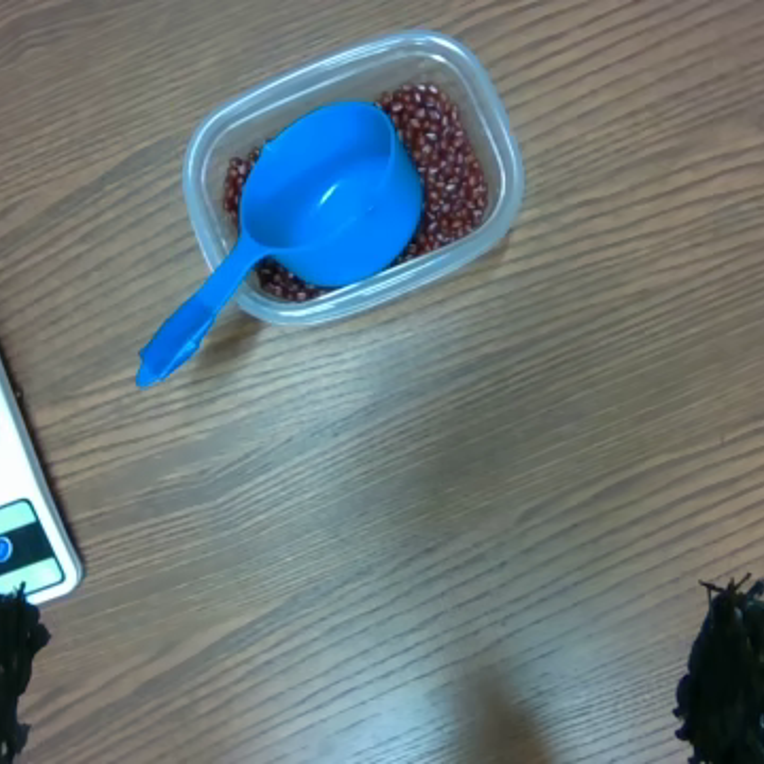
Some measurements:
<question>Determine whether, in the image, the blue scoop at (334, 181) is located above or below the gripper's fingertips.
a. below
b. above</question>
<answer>b</answer>
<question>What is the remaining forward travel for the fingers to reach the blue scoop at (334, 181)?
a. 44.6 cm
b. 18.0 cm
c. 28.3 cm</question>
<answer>c</answer>
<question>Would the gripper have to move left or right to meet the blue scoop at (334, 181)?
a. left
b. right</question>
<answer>a</answer>
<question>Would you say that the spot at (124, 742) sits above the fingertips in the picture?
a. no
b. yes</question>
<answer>a</answer>
